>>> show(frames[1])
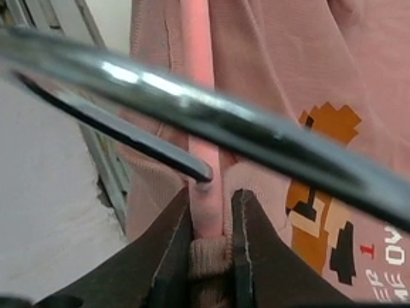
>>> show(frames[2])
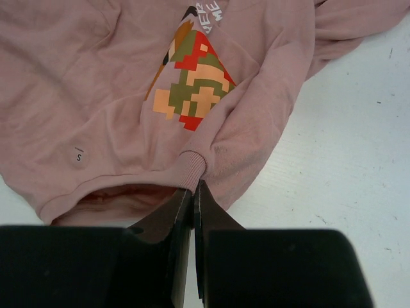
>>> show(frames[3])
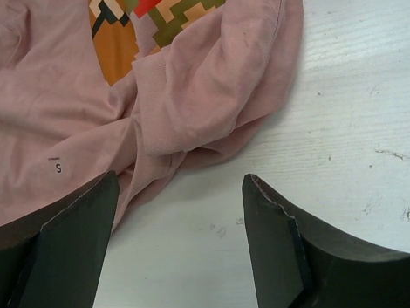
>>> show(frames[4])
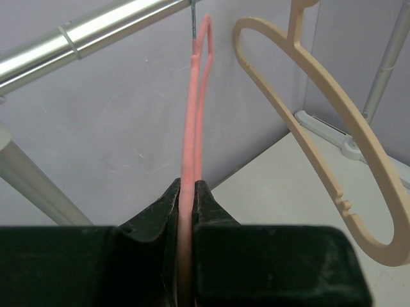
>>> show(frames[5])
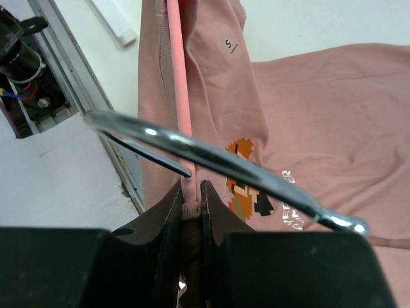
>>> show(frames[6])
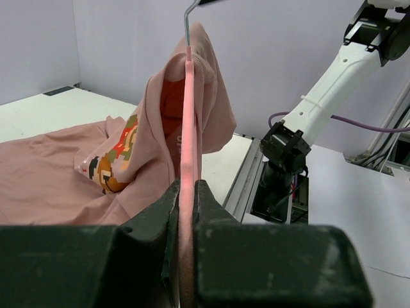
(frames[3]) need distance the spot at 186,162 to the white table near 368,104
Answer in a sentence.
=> That's roughly 12.7 cm.
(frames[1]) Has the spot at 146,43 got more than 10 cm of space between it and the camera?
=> Yes.
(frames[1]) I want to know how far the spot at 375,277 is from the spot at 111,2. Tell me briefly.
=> Looks like 29.9 cm.
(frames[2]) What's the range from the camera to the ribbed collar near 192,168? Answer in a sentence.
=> I'd estimate 14.9 cm.
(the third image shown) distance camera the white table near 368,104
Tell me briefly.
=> Roughly 22.1 cm from the viewpoint.
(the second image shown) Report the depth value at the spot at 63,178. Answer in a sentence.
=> I'd estimate 26.0 cm.
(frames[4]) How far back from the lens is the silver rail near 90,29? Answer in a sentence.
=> The camera is 14.1 cm from the silver rail near 90,29.
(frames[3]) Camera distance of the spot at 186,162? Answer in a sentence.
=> I'd say 24.7 cm.
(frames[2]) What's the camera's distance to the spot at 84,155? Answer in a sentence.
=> It's roughly 26.2 cm from the lens.
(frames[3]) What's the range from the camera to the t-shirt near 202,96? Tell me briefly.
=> Looks like 20.3 cm.
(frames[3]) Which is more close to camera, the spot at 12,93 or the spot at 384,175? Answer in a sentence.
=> It's the spot at 384,175.
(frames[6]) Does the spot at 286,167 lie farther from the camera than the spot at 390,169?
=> No.
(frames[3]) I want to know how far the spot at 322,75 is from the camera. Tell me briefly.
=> Somewhere near 23.3 cm.
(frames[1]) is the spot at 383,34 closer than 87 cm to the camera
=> Yes.
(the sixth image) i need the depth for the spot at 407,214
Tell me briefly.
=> Somewhere near 57.2 cm.
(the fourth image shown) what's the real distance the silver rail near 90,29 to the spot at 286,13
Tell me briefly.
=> Roughly 48.0 cm in a straight line.
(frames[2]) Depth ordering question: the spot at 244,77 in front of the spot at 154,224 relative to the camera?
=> No.
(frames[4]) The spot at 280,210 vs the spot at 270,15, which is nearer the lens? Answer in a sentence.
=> That would be the spot at 270,15.
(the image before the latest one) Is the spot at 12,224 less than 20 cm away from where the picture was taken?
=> No.
